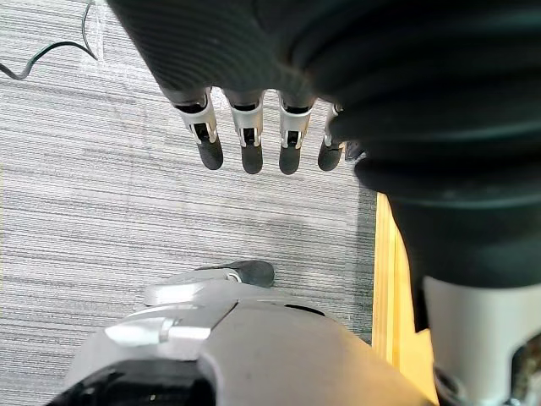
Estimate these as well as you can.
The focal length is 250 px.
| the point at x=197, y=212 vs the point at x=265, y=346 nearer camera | point at x=265, y=346 |
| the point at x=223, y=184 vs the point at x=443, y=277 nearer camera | point at x=443, y=277 |
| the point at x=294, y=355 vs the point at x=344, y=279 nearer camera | point at x=294, y=355 |
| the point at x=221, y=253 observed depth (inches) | 23 |
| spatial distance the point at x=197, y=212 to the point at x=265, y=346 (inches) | 21 |
